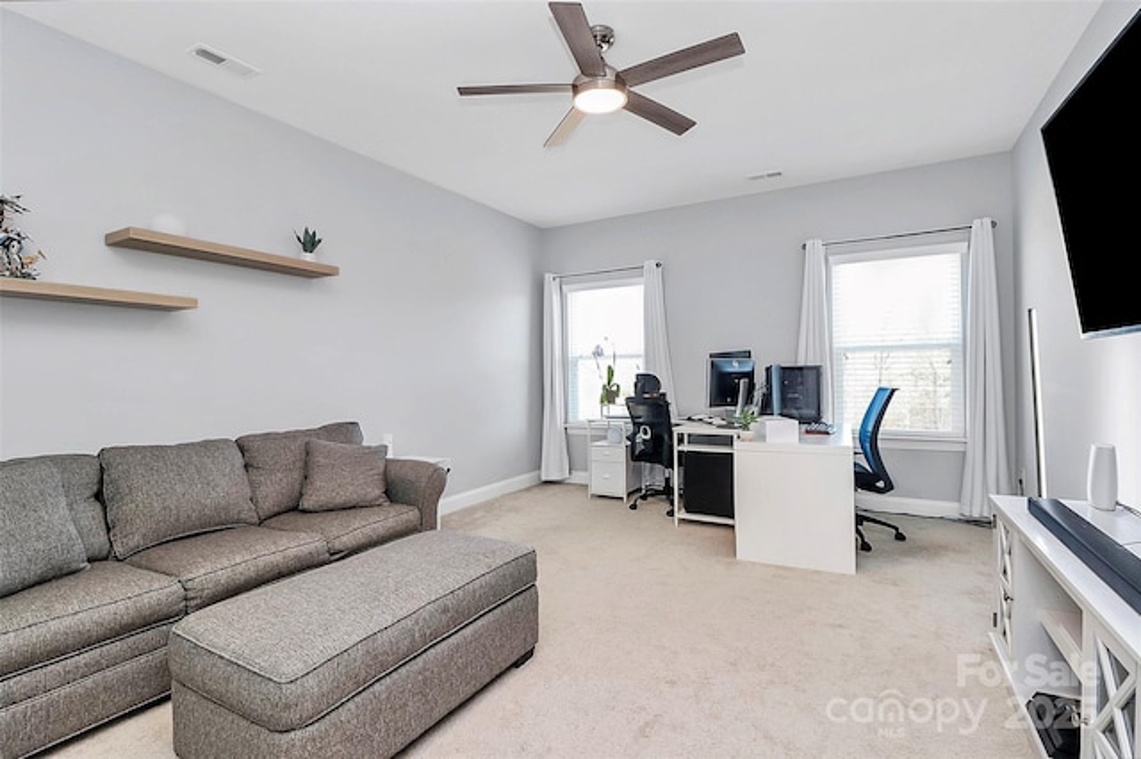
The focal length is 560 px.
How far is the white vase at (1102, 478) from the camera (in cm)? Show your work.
Endpoints: (1102, 444), (1102, 510)
True span ≈ 23.5 cm
Apparent span = 510 - 444 = 66 px
Depth = focal length · true span / apparent span = 560 · 23.5 / 66 = 199.4 cm
